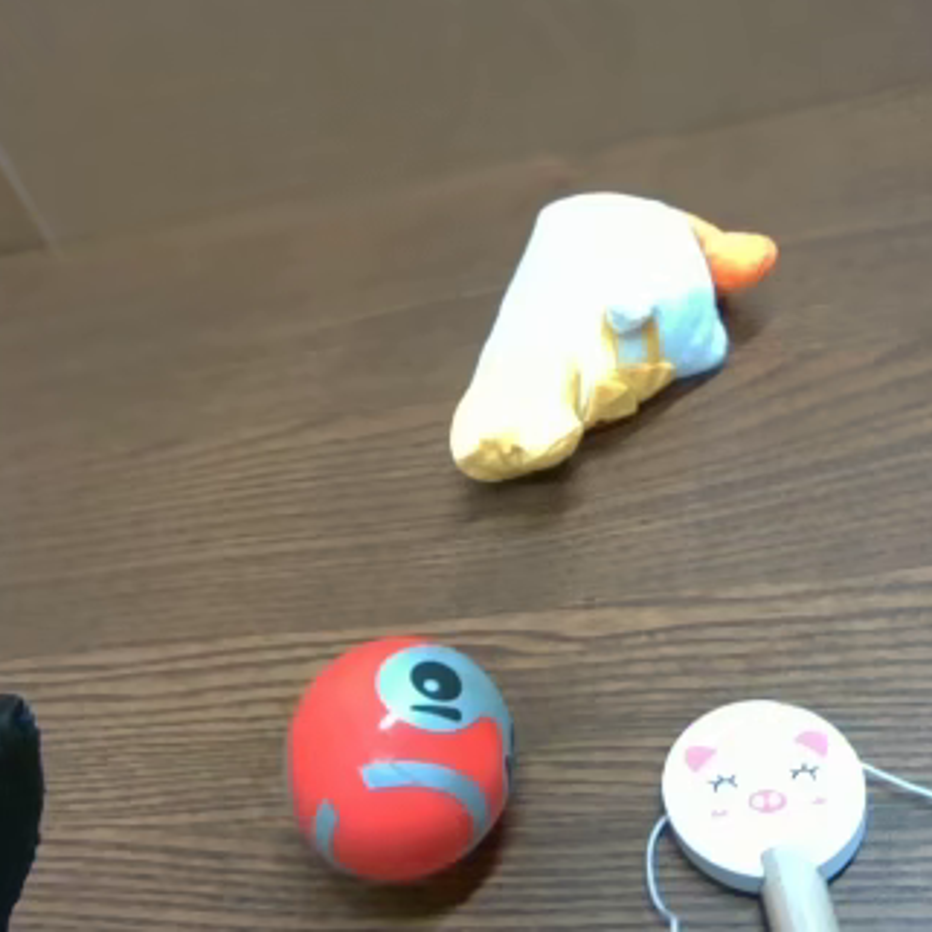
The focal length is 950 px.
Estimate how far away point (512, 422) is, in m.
0.333
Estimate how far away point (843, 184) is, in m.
0.489
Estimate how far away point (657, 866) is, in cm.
23.7
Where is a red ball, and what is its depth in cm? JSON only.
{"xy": [402, 730], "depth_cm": 22.1}
